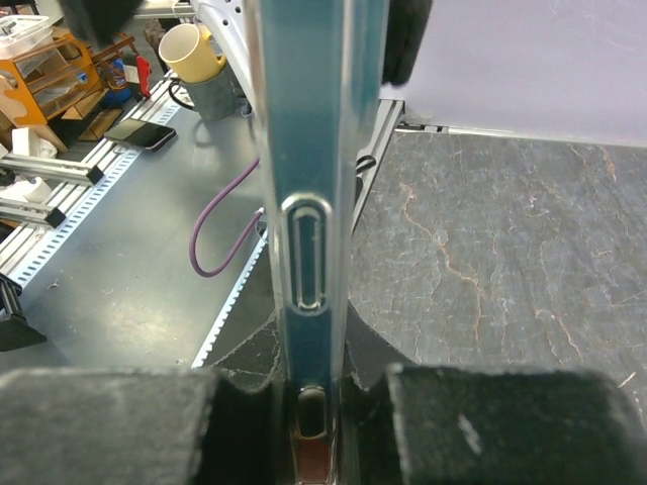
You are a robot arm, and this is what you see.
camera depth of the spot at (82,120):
2.276 meters
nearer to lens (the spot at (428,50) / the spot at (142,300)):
the spot at (142,300)
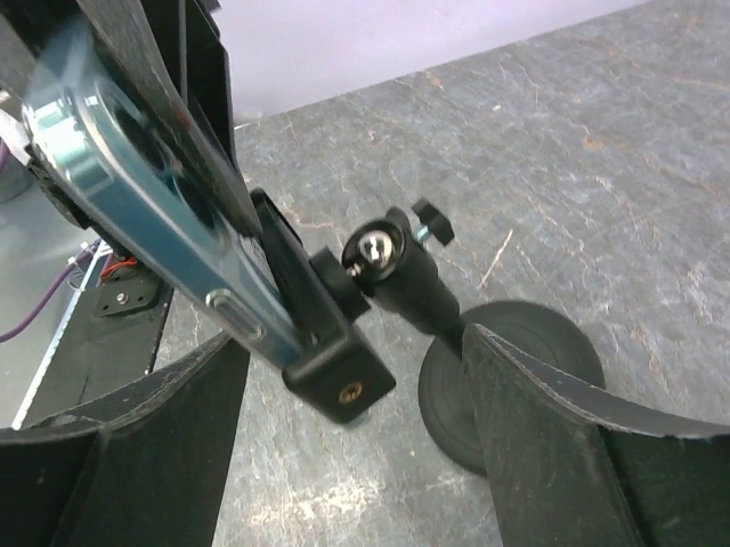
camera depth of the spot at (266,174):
0.551 meters
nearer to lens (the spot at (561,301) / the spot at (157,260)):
the spot at (157,260)
